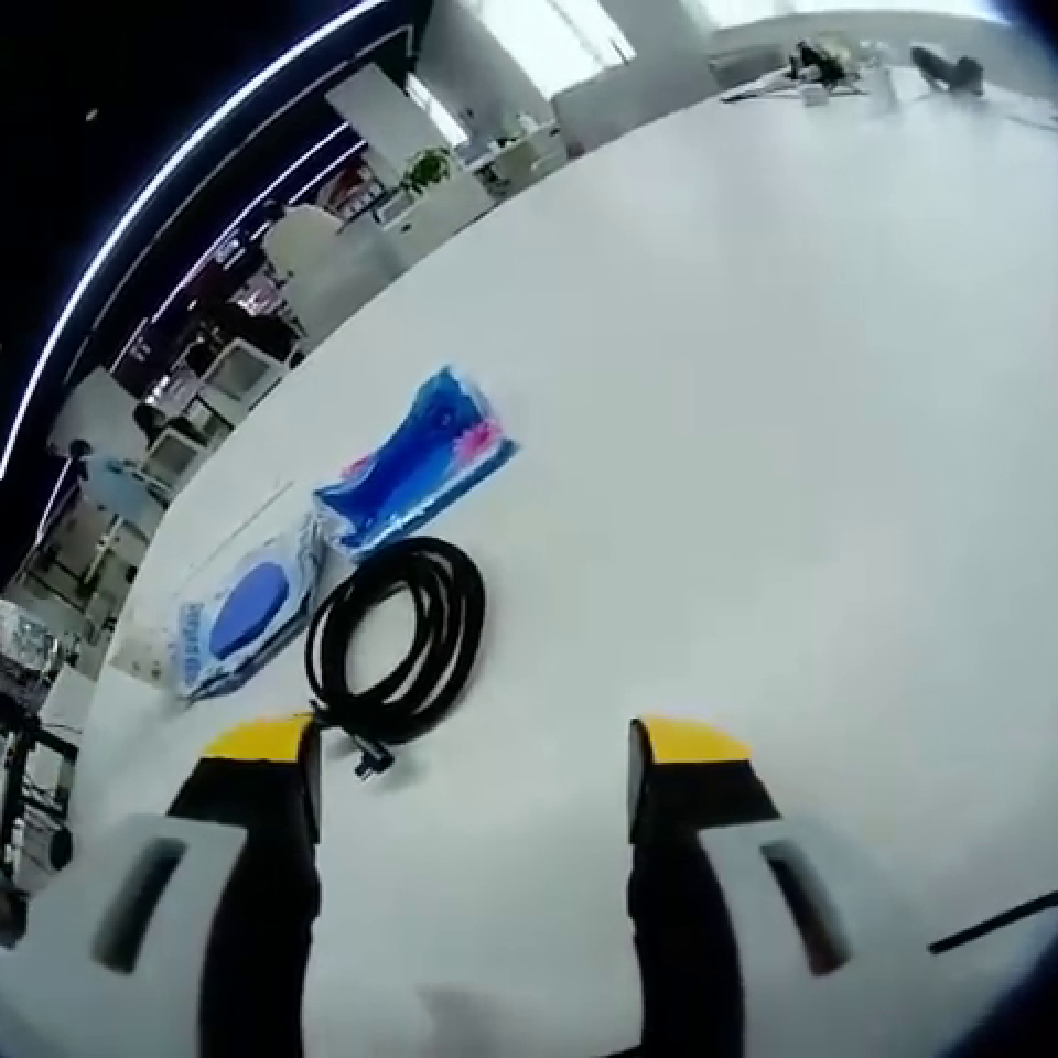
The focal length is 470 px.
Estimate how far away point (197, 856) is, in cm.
4.9
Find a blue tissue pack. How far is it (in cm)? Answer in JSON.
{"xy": [450, 441], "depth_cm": 29.9}
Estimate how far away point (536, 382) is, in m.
0.296
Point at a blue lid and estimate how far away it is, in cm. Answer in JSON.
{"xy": [254, 600], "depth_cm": 34.0}
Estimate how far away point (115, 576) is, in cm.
405.5
